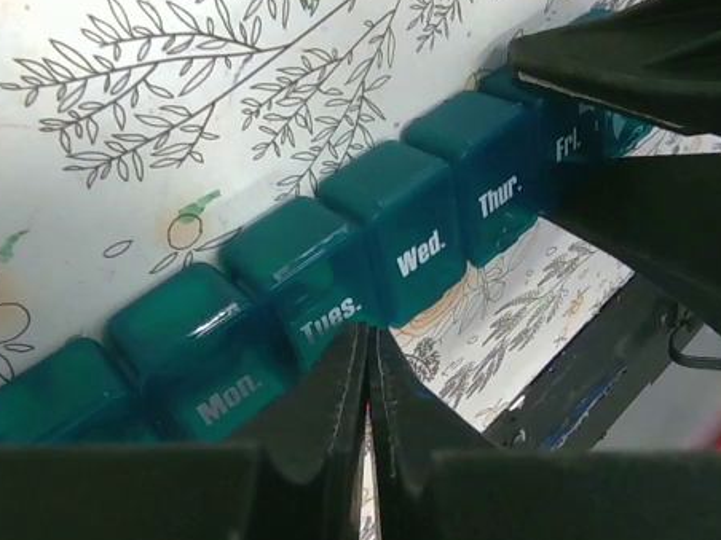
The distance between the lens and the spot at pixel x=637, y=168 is 18.9 cm.
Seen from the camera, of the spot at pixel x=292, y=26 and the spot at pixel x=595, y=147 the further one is the spot at pixel x=595, y=147.
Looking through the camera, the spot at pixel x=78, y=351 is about 12.5 cm away.
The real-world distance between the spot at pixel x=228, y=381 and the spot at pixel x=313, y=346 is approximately 2.1 cm.
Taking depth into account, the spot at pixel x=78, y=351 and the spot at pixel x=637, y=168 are 16.2 cm apart.
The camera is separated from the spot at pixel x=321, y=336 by 14.2 cm.
